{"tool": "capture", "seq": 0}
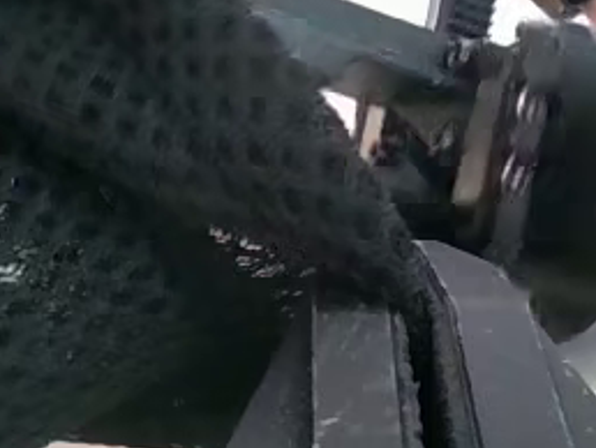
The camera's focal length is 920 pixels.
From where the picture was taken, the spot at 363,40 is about 13.1 centimetres away.
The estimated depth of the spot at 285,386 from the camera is 7.0 centimetres.
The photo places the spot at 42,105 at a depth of 8.3 centimetres.
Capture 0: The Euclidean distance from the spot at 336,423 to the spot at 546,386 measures 1.7 centimetres.
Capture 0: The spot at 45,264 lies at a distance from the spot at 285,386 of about 2.8 centimetres.
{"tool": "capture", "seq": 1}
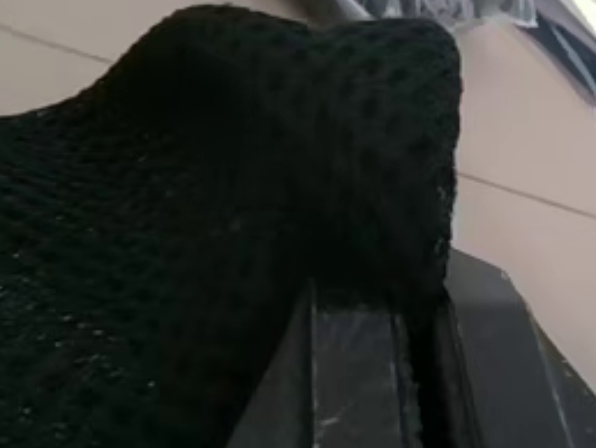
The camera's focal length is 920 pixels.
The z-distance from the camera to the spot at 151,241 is 11.2 centimetres.
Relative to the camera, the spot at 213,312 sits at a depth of 9.7 centimetres.
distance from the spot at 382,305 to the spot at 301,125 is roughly 2.7 centimetres
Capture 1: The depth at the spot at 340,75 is 9.7 centimetres.
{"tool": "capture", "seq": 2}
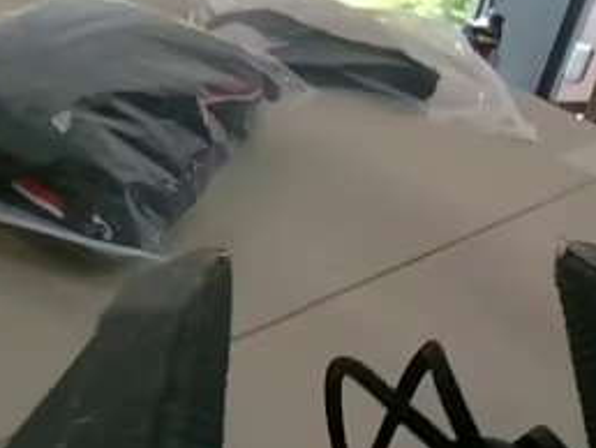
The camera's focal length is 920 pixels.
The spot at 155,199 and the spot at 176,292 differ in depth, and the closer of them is the spot at 176,292.
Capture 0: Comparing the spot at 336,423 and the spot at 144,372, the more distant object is the spot at 144,372.
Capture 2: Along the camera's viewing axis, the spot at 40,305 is 31.1 centimetres out.
